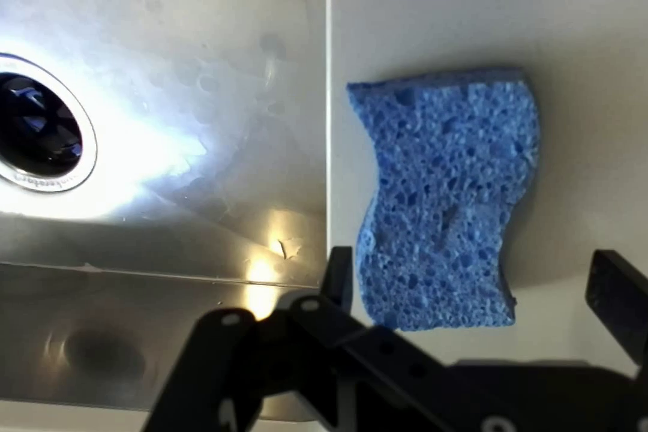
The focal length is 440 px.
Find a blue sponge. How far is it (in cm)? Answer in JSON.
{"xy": [452, 120], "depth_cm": 15.4}
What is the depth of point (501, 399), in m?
0.077
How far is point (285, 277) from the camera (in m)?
0.424
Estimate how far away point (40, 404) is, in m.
0.291
